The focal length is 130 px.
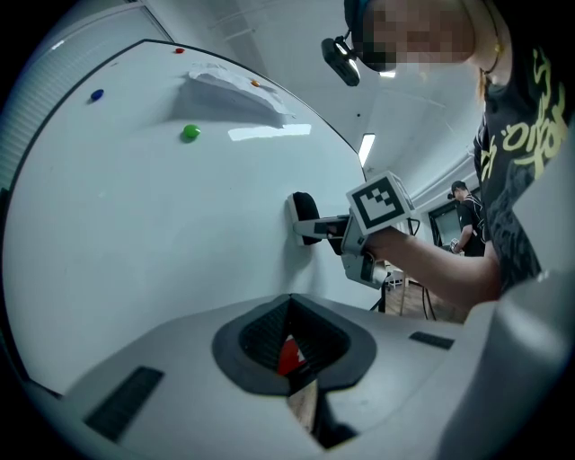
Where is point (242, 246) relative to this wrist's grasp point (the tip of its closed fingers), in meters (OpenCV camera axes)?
(-0.082, -0.024, 0.094)

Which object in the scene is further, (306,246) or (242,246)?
(306,246)

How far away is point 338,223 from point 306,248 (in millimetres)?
104

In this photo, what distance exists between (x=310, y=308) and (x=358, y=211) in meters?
0.14

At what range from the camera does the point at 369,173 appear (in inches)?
139.72

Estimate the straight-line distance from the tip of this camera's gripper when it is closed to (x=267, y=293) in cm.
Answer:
12.5

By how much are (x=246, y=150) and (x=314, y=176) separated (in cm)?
20.3

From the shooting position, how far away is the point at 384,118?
1960 millimetres

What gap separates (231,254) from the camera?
19.1cm

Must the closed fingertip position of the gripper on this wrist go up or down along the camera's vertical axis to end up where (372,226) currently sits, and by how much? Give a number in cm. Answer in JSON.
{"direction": "up", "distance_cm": 5.5}

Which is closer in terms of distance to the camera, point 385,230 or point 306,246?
point 385,230

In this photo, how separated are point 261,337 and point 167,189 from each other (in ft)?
0.69

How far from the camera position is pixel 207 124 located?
0.20m

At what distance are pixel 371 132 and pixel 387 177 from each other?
3431mm

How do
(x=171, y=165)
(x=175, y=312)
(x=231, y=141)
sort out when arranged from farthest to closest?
1. (x=231, y=141)
2. (x=171, y=165)
3. (x=175, y=312)

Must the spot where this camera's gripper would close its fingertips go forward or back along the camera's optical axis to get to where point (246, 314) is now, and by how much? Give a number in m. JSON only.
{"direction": "back", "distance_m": 0.039}

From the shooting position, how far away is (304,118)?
423mm

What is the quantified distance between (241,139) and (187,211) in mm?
181

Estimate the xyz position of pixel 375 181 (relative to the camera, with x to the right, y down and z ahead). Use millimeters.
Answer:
(117, -64, 160)

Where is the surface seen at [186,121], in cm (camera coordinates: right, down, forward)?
(-18.7, -19.3, 17.2)

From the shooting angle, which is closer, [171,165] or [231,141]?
[171,165]

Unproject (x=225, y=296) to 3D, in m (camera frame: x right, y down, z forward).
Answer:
(-0.092, 0.097, 0.171)

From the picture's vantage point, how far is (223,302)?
0.17m

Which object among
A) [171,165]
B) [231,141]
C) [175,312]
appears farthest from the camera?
[231,141]

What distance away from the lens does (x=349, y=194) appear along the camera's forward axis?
0.598ft

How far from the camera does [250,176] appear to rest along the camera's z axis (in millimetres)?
238

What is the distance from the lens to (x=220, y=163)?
206 mm
